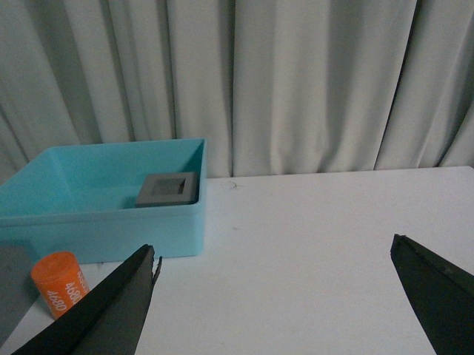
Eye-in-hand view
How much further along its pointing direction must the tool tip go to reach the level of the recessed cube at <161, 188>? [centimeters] 33.8 centimeters
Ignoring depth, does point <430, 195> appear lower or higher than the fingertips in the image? higher
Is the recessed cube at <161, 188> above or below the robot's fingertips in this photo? above
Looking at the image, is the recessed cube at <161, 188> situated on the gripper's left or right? left
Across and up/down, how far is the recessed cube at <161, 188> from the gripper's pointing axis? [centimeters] left by 13.4 centimeters, down by 18.5 centimeters
